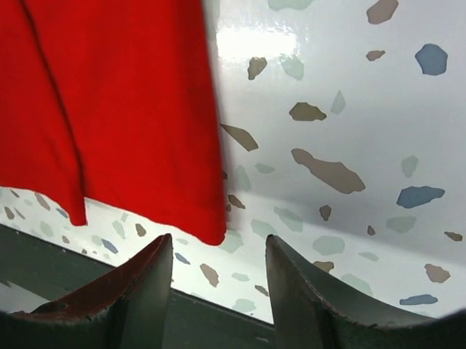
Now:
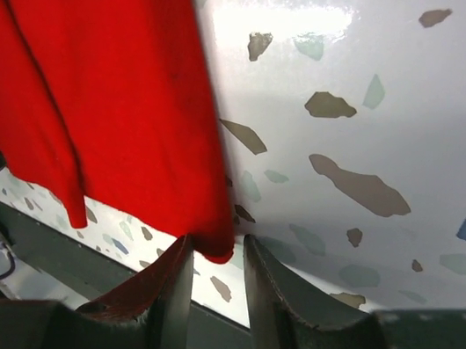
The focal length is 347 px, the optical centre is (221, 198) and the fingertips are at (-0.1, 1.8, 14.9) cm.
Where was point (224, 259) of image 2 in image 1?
[216, 245]
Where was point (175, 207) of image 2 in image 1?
[176, 199]
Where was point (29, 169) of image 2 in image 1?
[23, 176]
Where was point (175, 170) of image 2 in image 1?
[180, 167]
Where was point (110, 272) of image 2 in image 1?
[95, 274]
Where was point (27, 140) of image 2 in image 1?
[28, 148]
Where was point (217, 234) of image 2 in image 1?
[214, 220]
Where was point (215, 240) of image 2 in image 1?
[212, 225]
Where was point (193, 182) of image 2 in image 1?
[196, 176]
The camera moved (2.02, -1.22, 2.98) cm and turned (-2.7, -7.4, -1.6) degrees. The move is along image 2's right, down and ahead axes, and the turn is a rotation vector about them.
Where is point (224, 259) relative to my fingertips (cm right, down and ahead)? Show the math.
Same point in image 1: (216, 245)
Lens distortion: small
With the camera's turn undone = (216, 245) rotated by (2.7, 7.4, 1.6) degrees = (260, 229)
Parallax in x = 260 - 224 = 36 px
Pixels from centre = 260 - 221 = 39 px
Depth = (focal length * move right - pixels from centre * move ahead) / parallax = (347 * 2.02 - 39 * 2.98) / 36 = (700.94 - 116.22) / 36 = 584.72 / 36 = 16.2 cm
Right of the camera = (x - centre x) * depth / focal length = (224 - 221) * 16.2 / 347 = 0.1 cm
Down from the camera = (y - centre y) * depth / focal length = (259 - 198) * 16.2 / 347 = 2.8 cm
From the fingertips = (right, down, depth) - fingertips = (0.1, 2.8, 16.2) - (-0.1, 1.8, 14.9) = (0.2, 1.0, 1.3) cm
Is that point where the fingertips would close? maybe
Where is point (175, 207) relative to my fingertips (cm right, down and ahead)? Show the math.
Same point in image 1: (176, 199)
Lens distortion: small
With the camera's turn undone = (176, 199) rotated by (2.7, 7.4, 1.6) degrees = (221, 182)
Parallax in x = 221 - 175 = 46 px
Pixels from centre = 221 - 221 = 0 px
Depth = (focal length * move right - pixels from centre * move ahead) / parallax = (347 * 2.02 - 0 * 2.98) / 46 = (700.94 - 0) / 46 = 700.94 / 46 = 15.2 cm
Right of the camera = (x - centre x) * depth / focal length = (175 - 221) * 15.2 / 347 = -2.0 cm
Down from the camera = (y - centre y) * depth / focal length = (207 - 198) * 15.2 / 347 = 0.4 cm
From the fingertips = (right, down, depth) - fingertips = (-2.0, 0.4, 15.2) - (-0.1, 1.8, 14.9) = (-1.9, -1.4, 0.3) cm
Is that point where the fingertips would close? maybe
